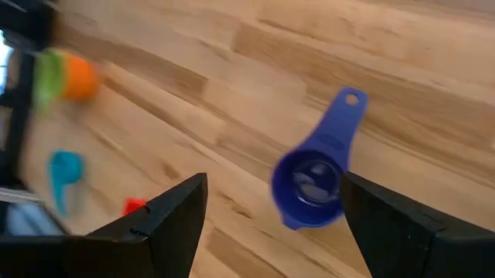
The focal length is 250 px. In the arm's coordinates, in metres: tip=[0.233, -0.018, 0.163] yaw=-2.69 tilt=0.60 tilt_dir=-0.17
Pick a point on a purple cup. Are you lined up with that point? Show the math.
Purple cup: pixel (313, 179)
Spot straight below the gripper: (336, 158)
Offset right in the image ~ -0.025 m
Offset up in the image ~ -0.024 m
Image right, in the arm's axes = (cos(yaw), sin(yaw)) = (cos(-2.69), sin(-2.69)) = (-0.900, -0.436)
Image up, in the arm's axes = (-sin(yaw), cos(yaw)) = (0.436, -0.900)
Move = offset right * image right + offset up * image up = -0.025 * (-0.900, -0.436) + (-0.024) * (0.436, -0.900) = (0.012, 0.033) m
New position = tip + move = (0.233, -0.018) + (0.012, 0.033) = (0.245, 0.015) m
Length of the move = sqrt(0.012**2 + 0.033**2) = 0.035 m
Lined up (within 0.02 m)? 0.035 >= 0.02, so no
